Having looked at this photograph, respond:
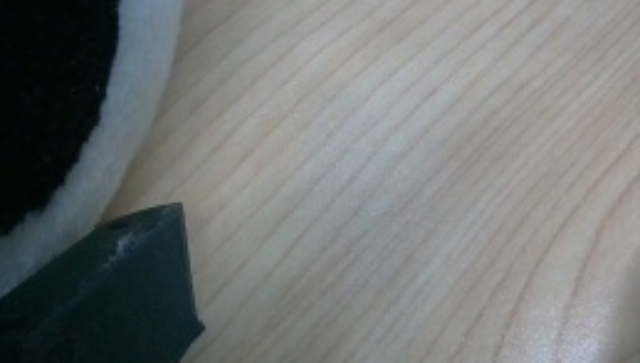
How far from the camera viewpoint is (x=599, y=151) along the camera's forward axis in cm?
10.6

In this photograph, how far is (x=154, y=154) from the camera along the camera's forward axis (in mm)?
118

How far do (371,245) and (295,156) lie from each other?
2.6 centimetres

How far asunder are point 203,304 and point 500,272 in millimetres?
55

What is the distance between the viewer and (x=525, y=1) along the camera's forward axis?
0.419 ft

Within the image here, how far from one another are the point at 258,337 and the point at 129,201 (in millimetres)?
39

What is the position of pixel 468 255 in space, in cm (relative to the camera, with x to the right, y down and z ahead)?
(2.8, 1.4, 9.9)

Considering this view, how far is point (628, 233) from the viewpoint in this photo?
9.7 cm

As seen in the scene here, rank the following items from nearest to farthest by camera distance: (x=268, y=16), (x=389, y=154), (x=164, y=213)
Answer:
1. (x=164, y=213)
2. (x=389, y=154)
3. (x=268, y=16)

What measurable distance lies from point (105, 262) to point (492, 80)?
0.286 ft

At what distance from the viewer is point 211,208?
11.0 centimetres

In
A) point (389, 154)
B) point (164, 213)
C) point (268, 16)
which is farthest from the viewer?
point (268, 16)

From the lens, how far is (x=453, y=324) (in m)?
0.093

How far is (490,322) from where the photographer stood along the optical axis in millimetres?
92

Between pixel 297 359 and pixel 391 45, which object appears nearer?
pixel 297 359

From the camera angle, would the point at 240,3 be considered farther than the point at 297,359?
Yes

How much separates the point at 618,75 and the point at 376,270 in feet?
0.234

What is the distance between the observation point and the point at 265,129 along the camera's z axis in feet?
0.387

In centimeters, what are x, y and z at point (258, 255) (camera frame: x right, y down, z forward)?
(-1.1, 1.4, 10.4)

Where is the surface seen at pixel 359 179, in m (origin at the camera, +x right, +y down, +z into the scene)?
(0.008, 0.000, 0.110)

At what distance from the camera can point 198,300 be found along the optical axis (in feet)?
0.333

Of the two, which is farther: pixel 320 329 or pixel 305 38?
pixel 305 38
